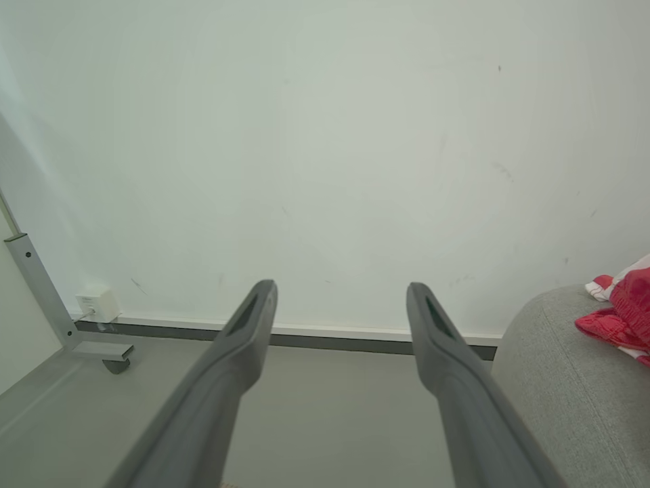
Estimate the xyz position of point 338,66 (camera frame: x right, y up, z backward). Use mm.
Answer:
(24, 302, -585)

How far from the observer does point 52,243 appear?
3.106 ft

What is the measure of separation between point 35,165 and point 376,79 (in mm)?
858

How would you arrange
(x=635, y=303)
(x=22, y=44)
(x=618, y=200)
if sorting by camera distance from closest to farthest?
(x=635, y=303) → (x=618, y=200) → (x=22, y=44)

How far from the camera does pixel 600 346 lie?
11.28 inches

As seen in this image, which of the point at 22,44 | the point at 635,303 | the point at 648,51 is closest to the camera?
the point at 635,303

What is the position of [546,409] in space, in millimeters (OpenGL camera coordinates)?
(213, -159, -289)

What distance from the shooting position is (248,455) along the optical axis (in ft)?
1.949

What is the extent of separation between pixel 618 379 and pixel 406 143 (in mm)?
470

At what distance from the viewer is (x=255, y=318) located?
91mm

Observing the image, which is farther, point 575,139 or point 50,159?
point 50,159

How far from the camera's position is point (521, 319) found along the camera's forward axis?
0.410 meters

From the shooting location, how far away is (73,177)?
2.740ft

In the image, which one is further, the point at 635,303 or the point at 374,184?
the point at 374,184

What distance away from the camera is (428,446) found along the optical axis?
56.0cm

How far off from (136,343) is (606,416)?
1.085 m

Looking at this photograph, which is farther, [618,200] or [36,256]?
[36,256]

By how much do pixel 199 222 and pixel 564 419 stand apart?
756 millimetres

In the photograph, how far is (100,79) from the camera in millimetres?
716

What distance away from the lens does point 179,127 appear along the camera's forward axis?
710 mm

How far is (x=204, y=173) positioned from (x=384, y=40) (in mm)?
440

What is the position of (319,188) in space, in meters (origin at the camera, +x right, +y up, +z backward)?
(-0.012, 0.111, -0.678)
